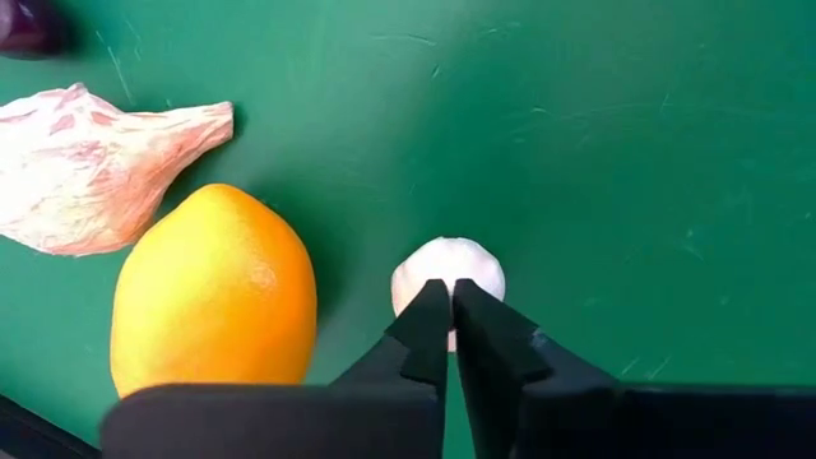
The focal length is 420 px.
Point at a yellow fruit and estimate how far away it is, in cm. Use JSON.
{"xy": [217, 300], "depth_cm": 9.9}
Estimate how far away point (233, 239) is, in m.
0.10
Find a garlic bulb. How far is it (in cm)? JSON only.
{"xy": [451, 259], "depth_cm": 12.4}
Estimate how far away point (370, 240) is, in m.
0.14
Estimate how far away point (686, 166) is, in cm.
12.5
